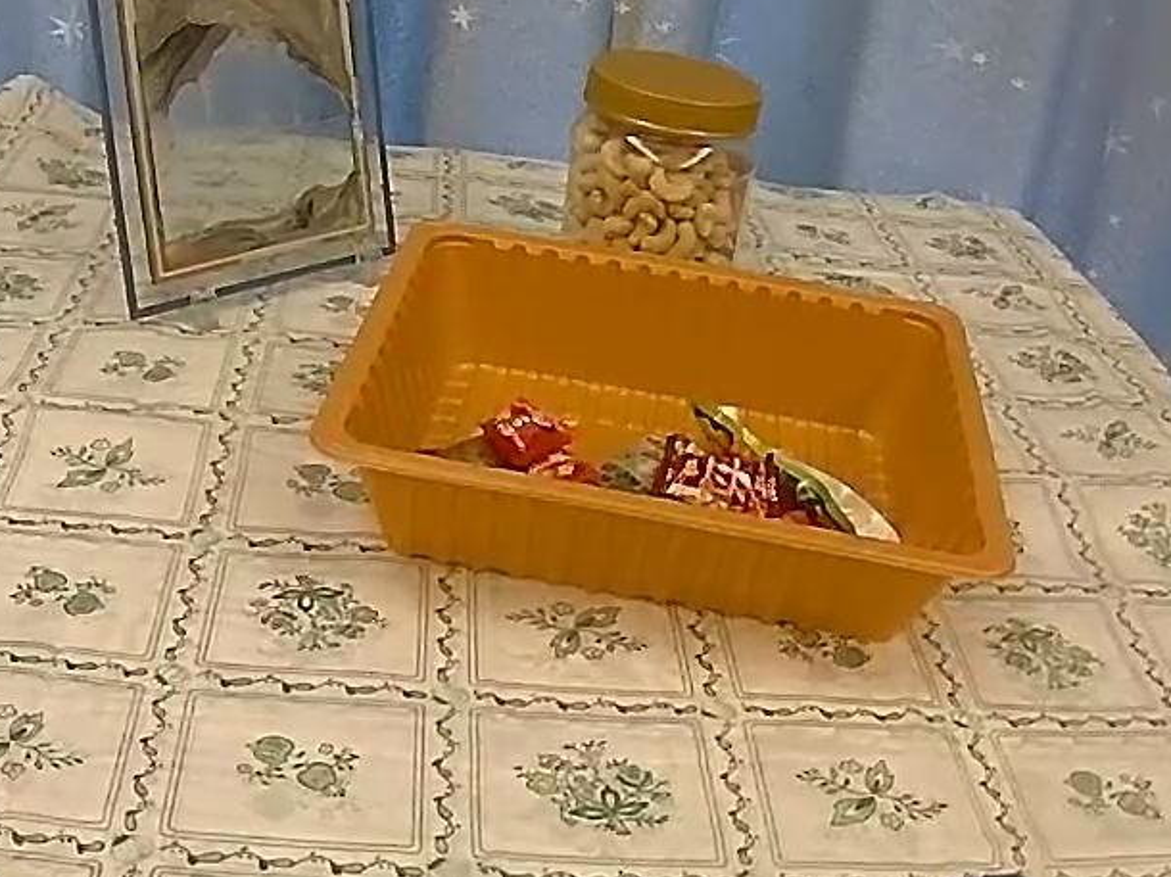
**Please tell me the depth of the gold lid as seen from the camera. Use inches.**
approx. 28.2 inches

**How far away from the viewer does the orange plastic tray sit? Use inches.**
approx. 27.2 inches

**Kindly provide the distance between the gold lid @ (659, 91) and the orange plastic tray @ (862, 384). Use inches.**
approx. 7.3 inches

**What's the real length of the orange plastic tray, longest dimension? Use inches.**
approx. 10.9 inches

